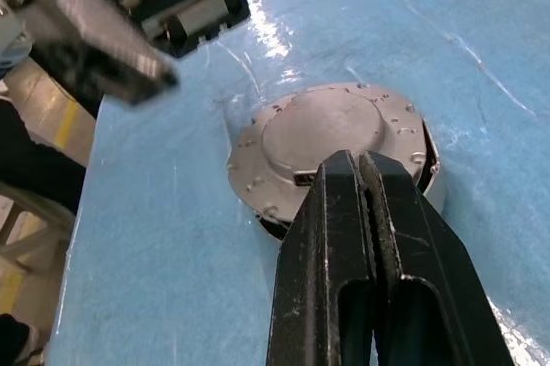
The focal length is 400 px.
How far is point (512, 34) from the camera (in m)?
0.251
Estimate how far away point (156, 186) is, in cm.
25.9
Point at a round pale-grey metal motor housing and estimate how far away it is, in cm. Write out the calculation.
Position in the image: (278, 153)
Endpoints: (229, 160), (433, 144)
Size in pixels = √((433 − 229)² + (160 − 144)²) = 205 px
Real size ≈ 9.1 cm
Distance from the camera = focal length × real size / size in pixels = 400 × 9.1 / 205 = 17.8 cm
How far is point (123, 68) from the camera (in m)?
0.088
